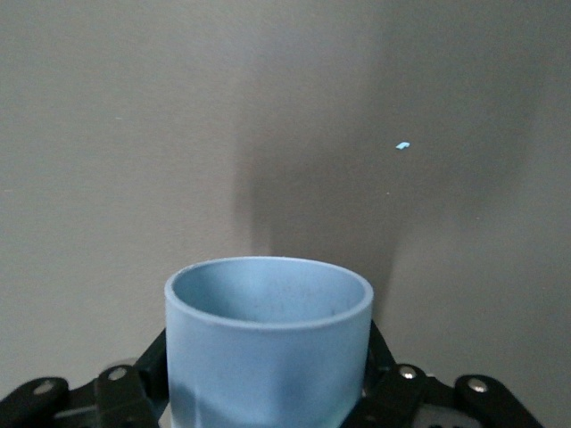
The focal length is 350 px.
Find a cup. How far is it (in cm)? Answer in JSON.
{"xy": [268, 332], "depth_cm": 9.6}
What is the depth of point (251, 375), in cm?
9.8
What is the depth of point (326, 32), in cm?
18.5
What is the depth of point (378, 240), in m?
0.207
